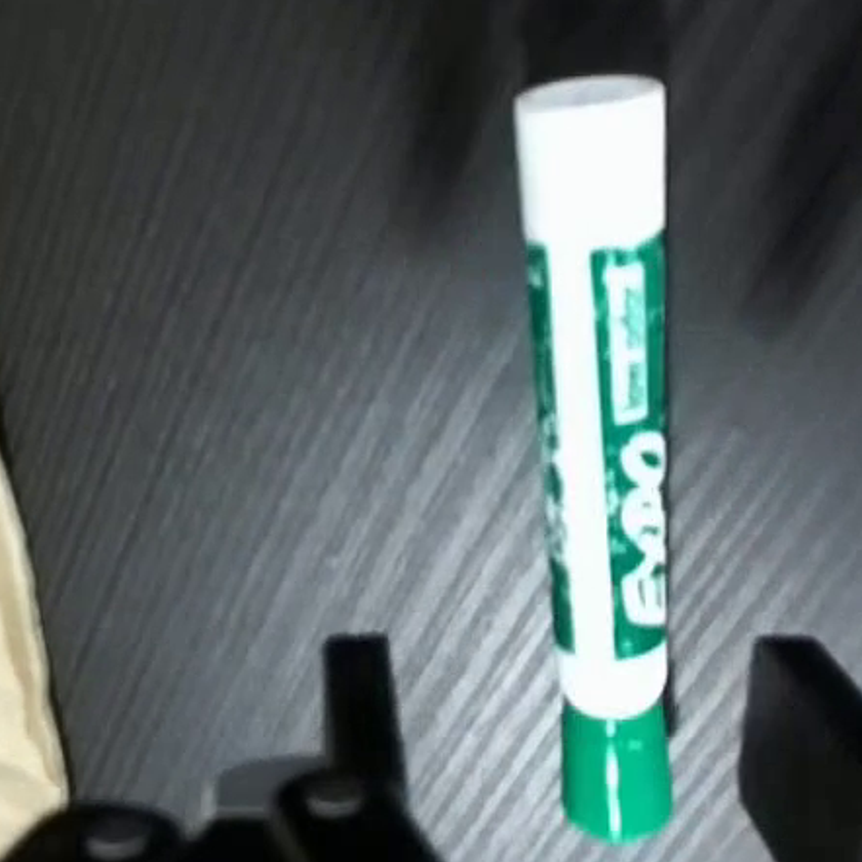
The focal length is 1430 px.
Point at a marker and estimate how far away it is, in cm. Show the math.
Position in the image: (584, 119)
Edge pixels: (542, 459), (667, 458)
Apparent size = sqrt((667 - 542)^2 + (459 - 458)^2) = 125 px
Real size ≈ 1.5 cm
Distance = focal length * real size / apparent size = 1430 * 1.5 / 125 = 17.2 cm
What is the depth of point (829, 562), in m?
0.21
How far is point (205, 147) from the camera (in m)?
0.20
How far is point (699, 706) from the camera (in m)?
0.23
